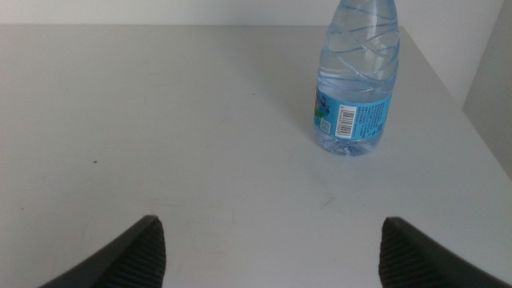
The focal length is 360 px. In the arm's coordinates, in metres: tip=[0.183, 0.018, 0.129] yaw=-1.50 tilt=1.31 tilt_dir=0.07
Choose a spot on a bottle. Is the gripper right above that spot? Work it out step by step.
Bottle: at (358, 70)
Where the gripper would land: below the image
Gap right in the image ≈ 0.075 m
Gap up in the image ≈ 0.192 m
Image right, in the arm's axes = (cos(yaw), sin(yaw)) = (cos(-1.50), sin(-1.50)) = (0.071, -0.997)
Image up, in the arm's axes = (-sin(yaw), cos(yaw)) = (0.997, 0.071)
Move = gap right * image right + gap up * image up = 0.075 * (0.071, -0.997) + 0.192 * (0.997, 0.071) = (0.197, -0.061) m
Target = tip + move = (0.183, 0.018) + (0.197, -0.061) = (0.380, -0.043) m
Distance to move = sqrt(0.197^2 + (-0.061)^2) = 0.206 m
Lined up (within 0.02 m)? 0.206 >= 0.02, so no
